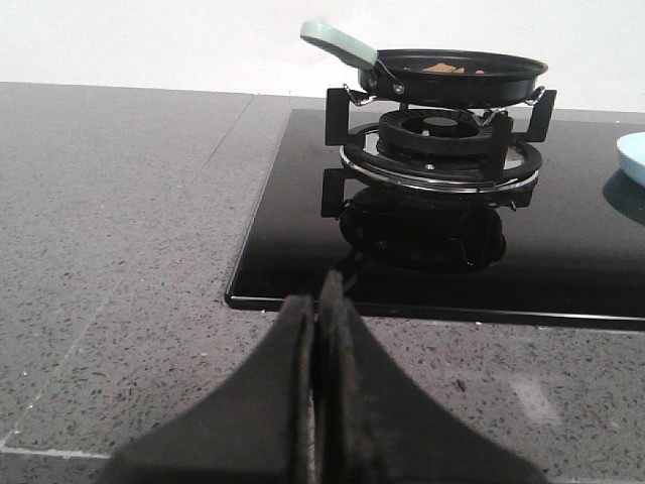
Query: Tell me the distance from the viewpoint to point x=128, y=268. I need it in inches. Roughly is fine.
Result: 11 inches
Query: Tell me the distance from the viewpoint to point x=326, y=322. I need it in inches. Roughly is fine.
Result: 4 inches
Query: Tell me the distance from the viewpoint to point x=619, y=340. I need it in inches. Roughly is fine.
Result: 9 inches
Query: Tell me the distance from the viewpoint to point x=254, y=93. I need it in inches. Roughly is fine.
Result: 28 inches
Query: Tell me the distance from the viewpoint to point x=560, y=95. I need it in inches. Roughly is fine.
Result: 28 inches
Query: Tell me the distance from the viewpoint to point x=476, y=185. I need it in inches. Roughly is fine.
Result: 15 inches
